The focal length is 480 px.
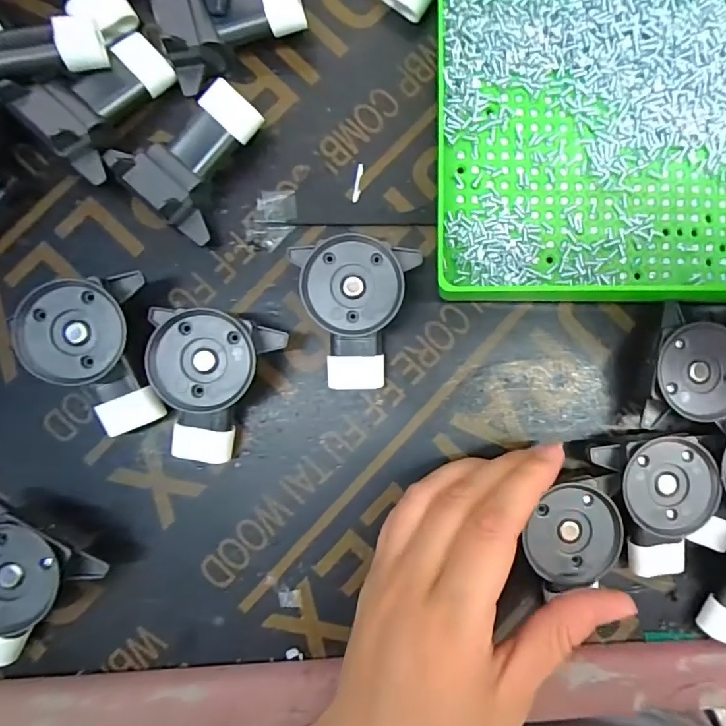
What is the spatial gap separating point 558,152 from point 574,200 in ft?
0.077

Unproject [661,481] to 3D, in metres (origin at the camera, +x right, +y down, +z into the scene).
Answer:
(0.132, 0.052, 0.193)

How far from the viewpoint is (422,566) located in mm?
178

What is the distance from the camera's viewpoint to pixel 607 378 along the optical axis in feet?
0.723

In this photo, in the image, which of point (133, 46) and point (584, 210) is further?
point (133, 46)

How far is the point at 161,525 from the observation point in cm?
23.5

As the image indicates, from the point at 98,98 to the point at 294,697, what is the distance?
28.3 cm

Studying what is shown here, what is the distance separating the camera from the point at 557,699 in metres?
0.206

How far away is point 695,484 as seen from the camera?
19.0 cm

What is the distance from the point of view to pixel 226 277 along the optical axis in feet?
0.787

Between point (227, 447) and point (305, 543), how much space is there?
58 mm

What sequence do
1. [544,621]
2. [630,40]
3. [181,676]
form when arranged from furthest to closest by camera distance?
[181,676] > [630,40] > [544,621]

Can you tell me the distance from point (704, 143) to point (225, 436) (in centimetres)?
26.0

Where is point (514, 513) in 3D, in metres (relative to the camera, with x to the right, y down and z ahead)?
(0.057, 0.055, 0.170)

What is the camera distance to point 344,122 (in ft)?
0.776

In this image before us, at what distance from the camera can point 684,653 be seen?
0.677 ft

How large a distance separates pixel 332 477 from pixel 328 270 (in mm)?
97

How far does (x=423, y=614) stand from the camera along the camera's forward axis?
165 mm

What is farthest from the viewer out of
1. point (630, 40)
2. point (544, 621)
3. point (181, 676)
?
point (181, 676)

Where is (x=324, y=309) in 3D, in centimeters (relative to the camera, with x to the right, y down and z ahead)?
(-1.4, -2.3, 20.7)

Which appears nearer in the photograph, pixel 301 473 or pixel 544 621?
pixel 544 621

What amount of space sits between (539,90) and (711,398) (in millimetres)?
163
